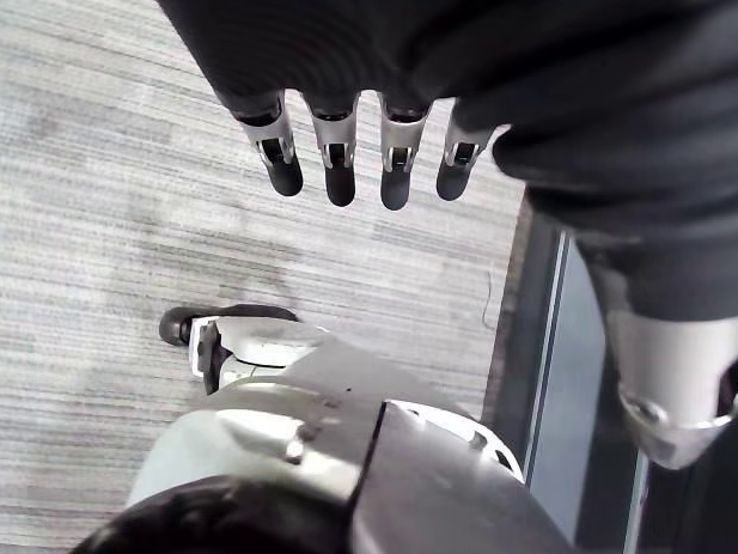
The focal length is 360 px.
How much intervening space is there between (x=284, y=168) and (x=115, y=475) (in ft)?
1.850

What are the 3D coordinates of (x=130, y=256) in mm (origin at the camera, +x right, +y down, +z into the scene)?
(-325, -27, 513)

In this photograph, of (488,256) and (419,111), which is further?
(488,256)

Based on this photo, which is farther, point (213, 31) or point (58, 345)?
point (58, 345)

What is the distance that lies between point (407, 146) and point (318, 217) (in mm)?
440

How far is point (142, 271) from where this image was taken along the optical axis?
0.516 metres

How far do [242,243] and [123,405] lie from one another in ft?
0.894

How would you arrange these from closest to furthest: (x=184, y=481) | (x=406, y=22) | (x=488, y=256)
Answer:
(x=406, y=22) → (x=184, y=481) → (x=488, y=256)

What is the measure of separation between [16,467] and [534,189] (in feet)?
2.260

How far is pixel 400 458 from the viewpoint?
0.379ft

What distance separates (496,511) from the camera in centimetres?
10.7

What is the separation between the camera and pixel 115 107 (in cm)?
50.9

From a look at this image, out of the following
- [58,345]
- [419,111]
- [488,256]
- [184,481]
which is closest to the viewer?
[184,481]

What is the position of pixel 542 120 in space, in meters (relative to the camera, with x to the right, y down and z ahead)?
(0.029, -0.026, 0.061)

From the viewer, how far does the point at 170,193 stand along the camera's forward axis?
1.720 ft

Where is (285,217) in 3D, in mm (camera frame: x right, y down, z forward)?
(-127, -91, 562)

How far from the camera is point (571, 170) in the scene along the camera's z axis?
62 millimetres

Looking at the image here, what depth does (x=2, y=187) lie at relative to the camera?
47.8 cm

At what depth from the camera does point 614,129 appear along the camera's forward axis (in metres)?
0.054

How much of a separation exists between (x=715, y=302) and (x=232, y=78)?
0.363 ft

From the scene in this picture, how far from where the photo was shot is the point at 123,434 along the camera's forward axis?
1.661 ft

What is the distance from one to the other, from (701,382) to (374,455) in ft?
0.286
